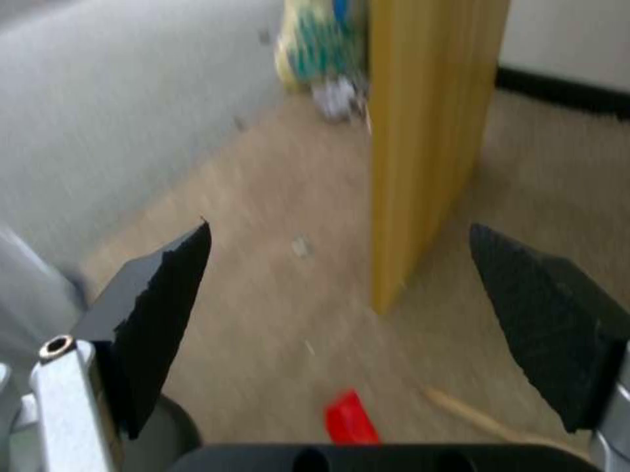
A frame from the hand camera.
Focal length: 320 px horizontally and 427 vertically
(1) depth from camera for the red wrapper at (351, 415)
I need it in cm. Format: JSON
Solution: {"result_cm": 43.1}
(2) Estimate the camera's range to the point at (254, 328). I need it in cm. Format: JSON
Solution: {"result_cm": 55.9}
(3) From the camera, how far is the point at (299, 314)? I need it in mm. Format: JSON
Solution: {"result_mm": 564}
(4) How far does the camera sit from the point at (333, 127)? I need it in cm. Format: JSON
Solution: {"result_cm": 89.4}
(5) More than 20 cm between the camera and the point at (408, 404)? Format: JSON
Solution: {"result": true}
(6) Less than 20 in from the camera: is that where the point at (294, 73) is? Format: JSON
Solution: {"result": false}
